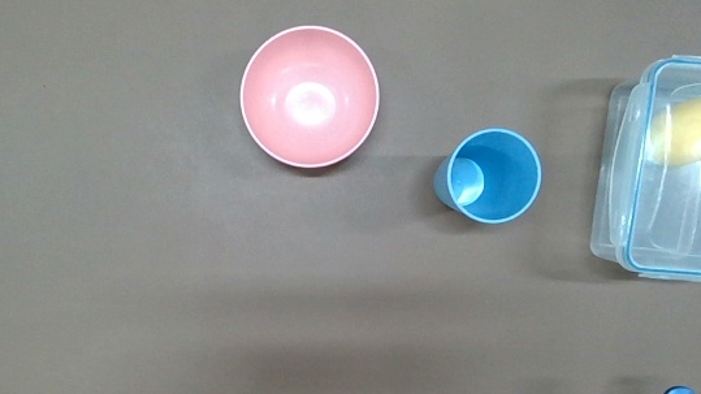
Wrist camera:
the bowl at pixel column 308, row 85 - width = 14 cm.
